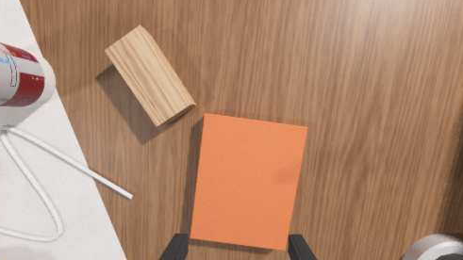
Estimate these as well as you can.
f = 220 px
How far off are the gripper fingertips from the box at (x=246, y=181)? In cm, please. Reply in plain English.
My estimate: 10.5cm.
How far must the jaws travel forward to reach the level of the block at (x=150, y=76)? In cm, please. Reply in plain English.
Close to 9.4cm.
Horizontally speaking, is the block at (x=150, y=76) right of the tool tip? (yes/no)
no
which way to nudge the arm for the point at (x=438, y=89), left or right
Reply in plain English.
Easy: right.
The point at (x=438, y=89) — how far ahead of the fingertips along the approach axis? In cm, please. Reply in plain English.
That'd be 12.8cm.
